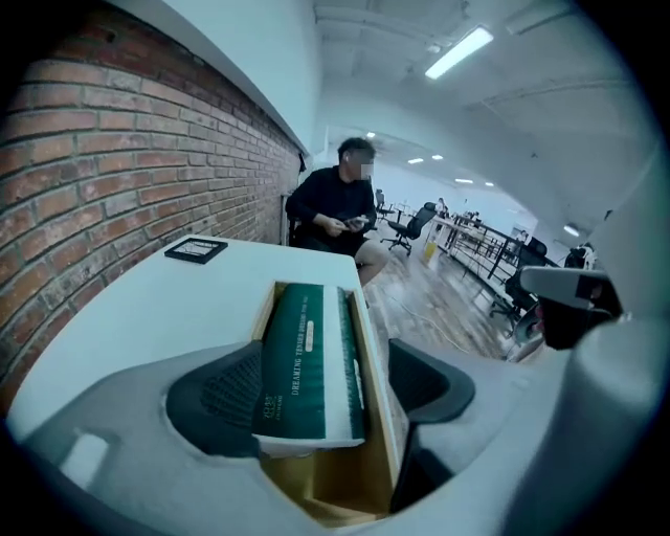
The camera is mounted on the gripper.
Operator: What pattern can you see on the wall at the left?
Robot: The wall has a pattern of reddish-brown bricks separated by paler mortar lines.
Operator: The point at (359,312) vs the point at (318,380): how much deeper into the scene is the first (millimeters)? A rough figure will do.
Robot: 73 millimetres
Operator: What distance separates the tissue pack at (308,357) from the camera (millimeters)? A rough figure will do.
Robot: 115 millimetres
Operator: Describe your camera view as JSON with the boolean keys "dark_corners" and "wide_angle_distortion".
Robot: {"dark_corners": true, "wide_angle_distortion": true}
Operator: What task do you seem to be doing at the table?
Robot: I seem to be putting a soft pack into an open box or taking it out.
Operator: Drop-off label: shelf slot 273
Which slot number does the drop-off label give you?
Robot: The drop-off label gives shelf slot 273.
